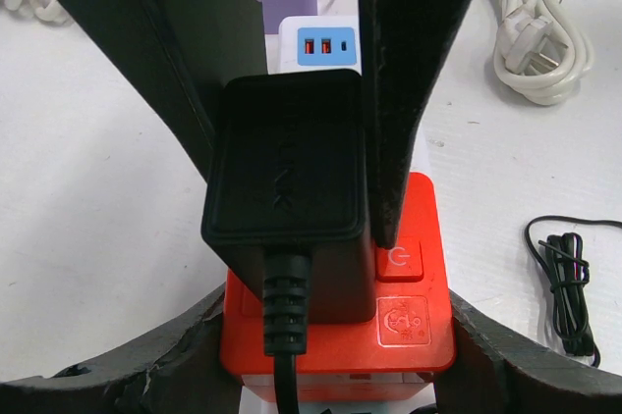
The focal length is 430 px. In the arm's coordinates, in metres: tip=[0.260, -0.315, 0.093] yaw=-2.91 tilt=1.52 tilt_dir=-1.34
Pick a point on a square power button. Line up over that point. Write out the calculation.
Square power button: at (400, 260)
Spot straight below the gripper: (339, 292)
Offset right in the image ≈ 0.019 m
Offset up in the image ≈ -0.008 m (measured in the arm's xy plane; from this camera angle, the point appears above the landing spot)
Image right, in the arm's axes = (cos(yaw), sin(yaw)) = (cos(-2.91), sin(-2.91)) = (-0.973, -0.230)
Image up, in the arm's axes = (-sin(yaw), cos(yaw)) = (0.230, -0.973)
Move = offset right × image right + offset up × image up = 0.019 × (-0.973, -0.230) + (-0.008) × (0.230, -0.973) = (-0.020, 0.003) m
New position = tip + move = (0.260, -0.315) + (-0.020, 0.003) = (0.240, -0.312) m
Distance to move = √((-0.020)² + 0.003²) = 0.02022 m
Lined up before moving (within 0.02 m)? 0.02022 ≥ 0.02, so no
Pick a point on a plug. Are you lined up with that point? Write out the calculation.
Plug: at (290, 167)
Spot straight below the gripper: (339, 292)
Offset right in the image ≈ -0.003 m
Offset up in the image ≈ -0.019 m (measured in the arm's xy plane; from this camera angle, the point appears above the landing spot)
Image right, in the arm's axes = (cos(yaw), sin(yaw)) = (cos(-2.91), sin(-2.91)) = (-0.973, -0.230)
Image up, in the arm's axes = (-sin(yaw), cos(yaw)) = (0.230, -0.973)
Move = offset right × image right + offset up × image up = -0.003 × (-0.973, -0.230) + (-0.019) × (0.230, -0.973) = (-0.001, 0.019) m
New position = tip + move = (0.260, -0.315) + (-0.001, 0.019) = (0.259, -0.296) m
Distance to move = √((-0.001)² + 0.019²) = 0.019 m
Lined up (within 0.02 m)? 0.019 < 0.02, so yes
